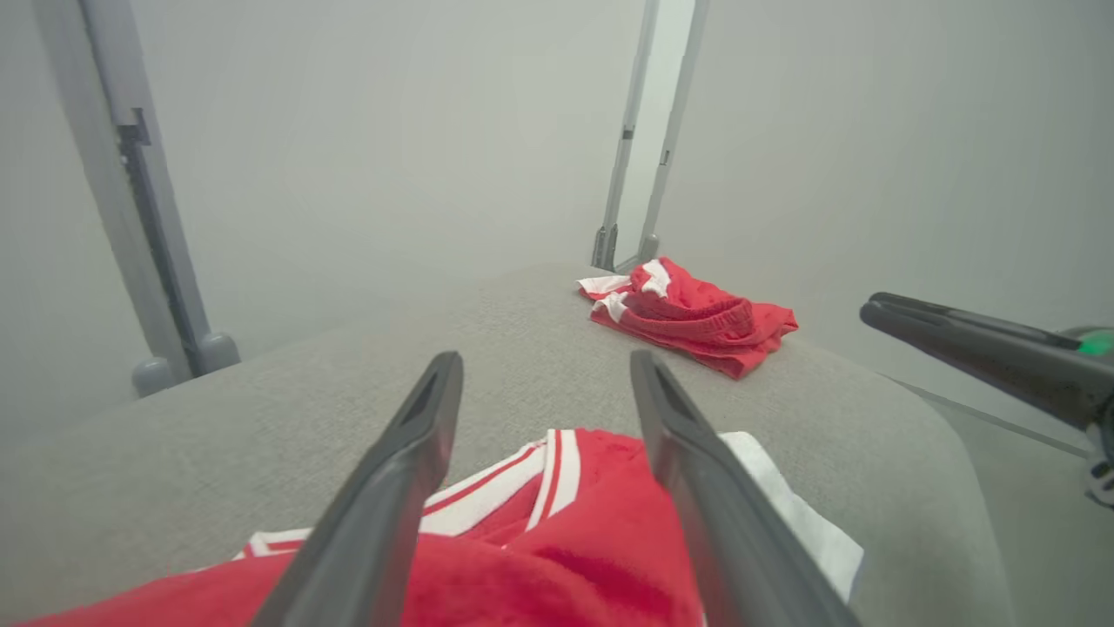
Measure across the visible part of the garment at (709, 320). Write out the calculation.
Actual size ≈ 19.4 cm
Opposite edges: (599, 276), (776, 348)
Size in pixels = √((776 - 599)² + (348 - 276)²) = 191 px
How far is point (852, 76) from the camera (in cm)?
78.8
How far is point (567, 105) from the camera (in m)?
0.901
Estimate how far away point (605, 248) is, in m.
1.241
